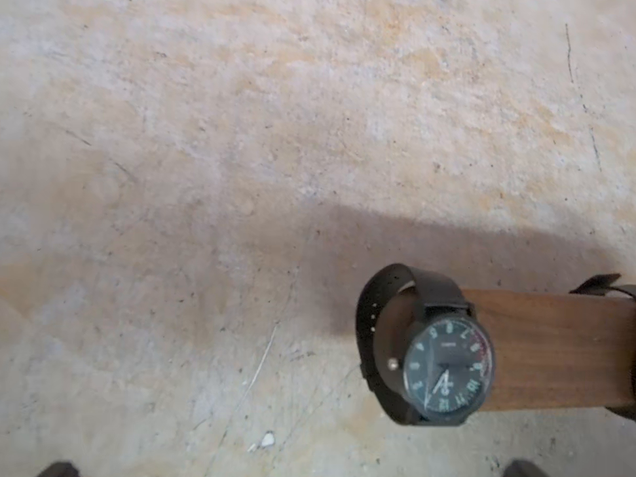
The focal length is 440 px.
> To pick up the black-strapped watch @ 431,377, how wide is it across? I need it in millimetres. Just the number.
62
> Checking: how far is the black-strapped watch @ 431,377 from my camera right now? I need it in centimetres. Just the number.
17.1
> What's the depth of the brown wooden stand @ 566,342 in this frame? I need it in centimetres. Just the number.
19.8
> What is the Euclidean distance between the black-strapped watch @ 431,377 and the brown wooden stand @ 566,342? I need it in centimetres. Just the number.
7.5
